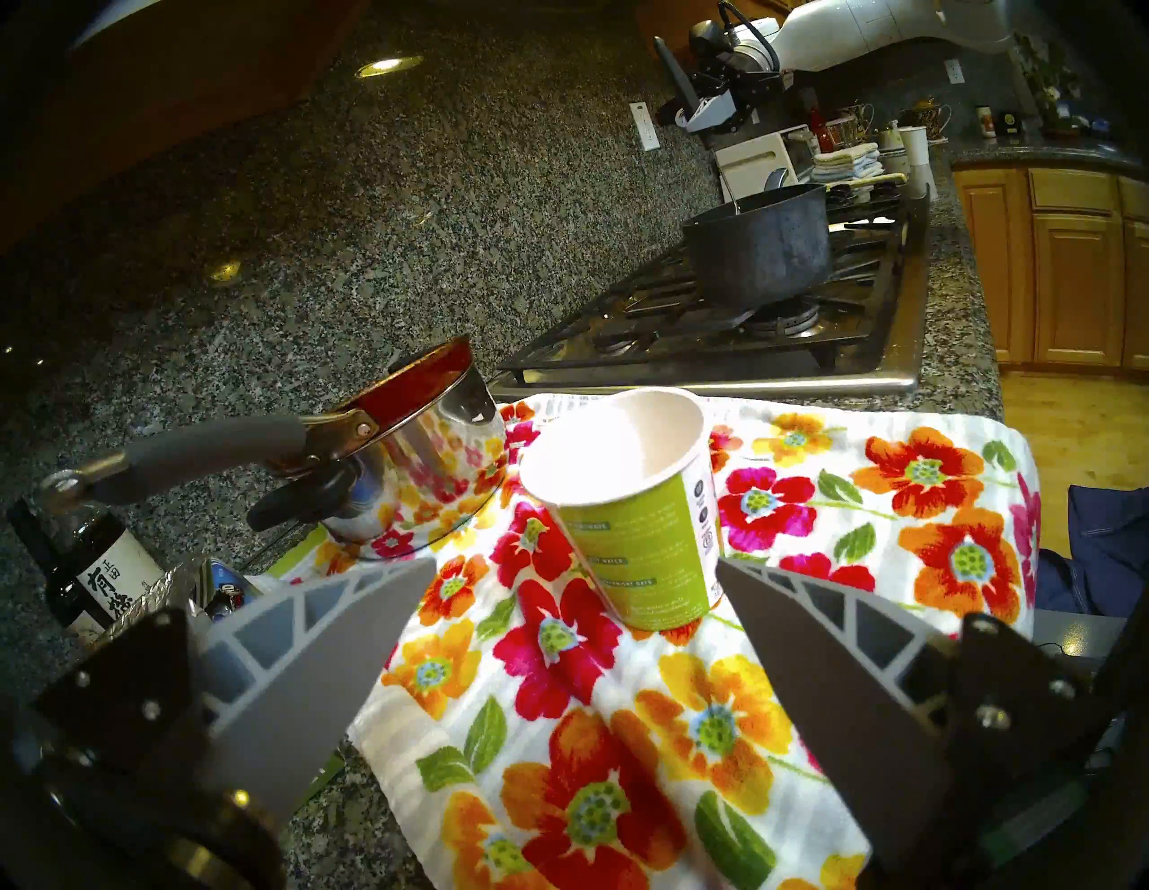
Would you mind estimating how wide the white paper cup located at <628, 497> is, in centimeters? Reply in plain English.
The breadth of the white paper cup located at <628, 497> is about 6.7 cm.
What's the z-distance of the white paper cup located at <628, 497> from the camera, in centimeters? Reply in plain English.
Measured from the camera, the white paper cup located at <628, 497> is 15.7 cm away.
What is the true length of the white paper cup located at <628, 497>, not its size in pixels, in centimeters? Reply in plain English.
Based on the photo, the length of the white paper cup located at <628, 497> is estimated at 11.4 cm.
